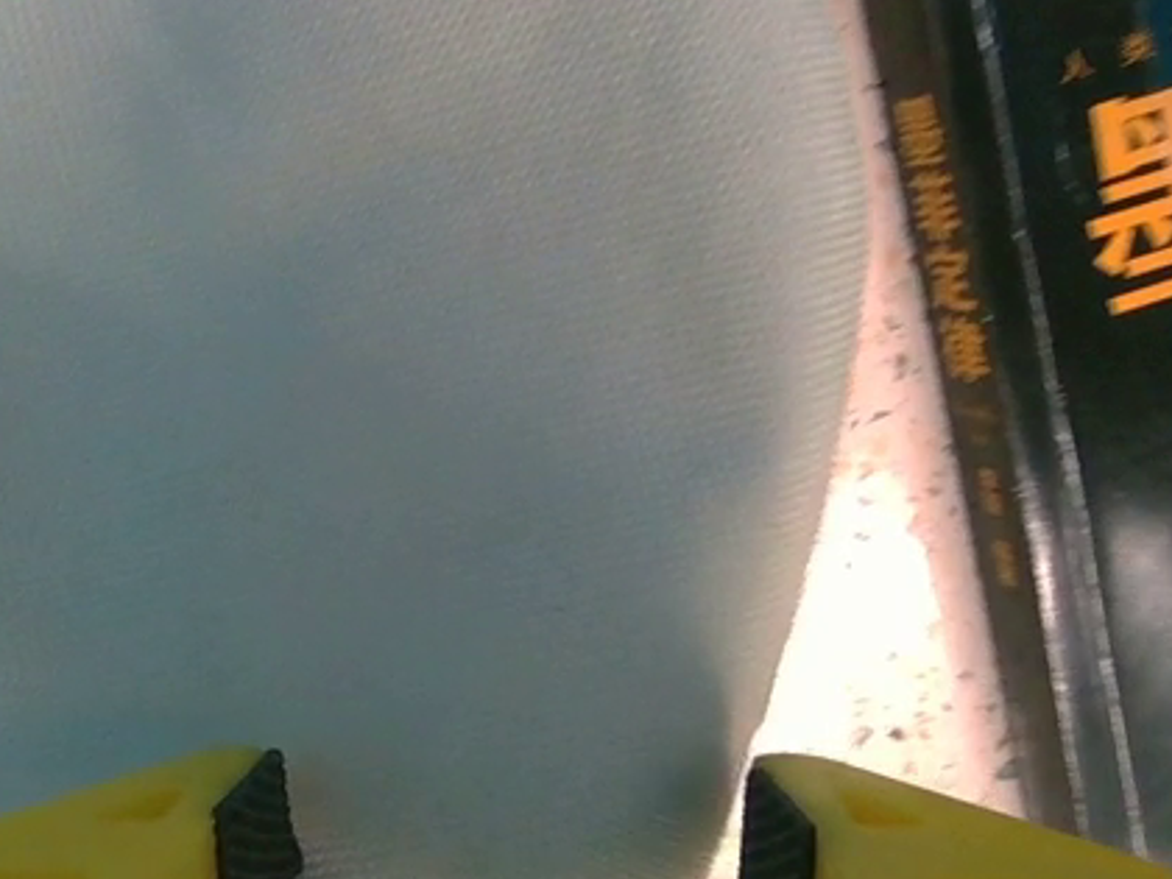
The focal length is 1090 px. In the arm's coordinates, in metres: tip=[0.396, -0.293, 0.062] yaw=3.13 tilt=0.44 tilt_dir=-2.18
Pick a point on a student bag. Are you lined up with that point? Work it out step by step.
Student bag: at (160, 297)
Going straight down, the gripper lands at: (508, 807)
Error right in the image: about -0.029 m
Error up in the image: about 0.044 m
Image right, in the arm's axes = (cos(yaw), sin(yaw)) = (cos(3.13), sin(3.13)) = (-1.000, 0.012)
Image up, in the arm's axes = (-sin(yaw), cos(yaw)) = (-0.012, -1.000)
Move = error right * image right + error up * image up = -0.029 * (-1.000, 0.012) + 0.044 * (-0.012, -1.000) = (0.028, -0.044) m
Goal = tip + move = (0.396, -0.293) + (0.028, -0.044) = (0.424, -0.337) m
Distance to move = sqrt(0.028^2 + (-0.044)^2) = 0.052 m
Lined up (within 0.02 m)? 0.052 >= 0.02, so no
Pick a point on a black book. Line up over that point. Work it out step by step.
Black book: at (1165, 297)
Going straight down, the gripper lands at: (508, 807)
Error right in the image: about 0.096 m
Error up in the image: about 0.043 m
Image right, in the arm's axes = (cos(yaw), sin(yaw)) = (cos(3.13), sin(3.13)) = (-1.000, 0.012)
Image up, in the arm's axes = (-sin(yaw), cos(yaw)) = (-0.012, -1.000)
Move = error right * image right + error up * image up = 0.096 * (-1.000, 0.012) + 0.043 * (-0.012, -1.000) = (-0.097, -0.042) m
Goal = tip + move = (0.396, -0.293) + (-0.097, -0.042) = (0.299, -0.335) m
Distance to move = sqrt((-0.097)^2 + (-0.042)^2) = 0.106 m
Lined up already (within 0.02 m)? 0.106 >= 0.02, so no
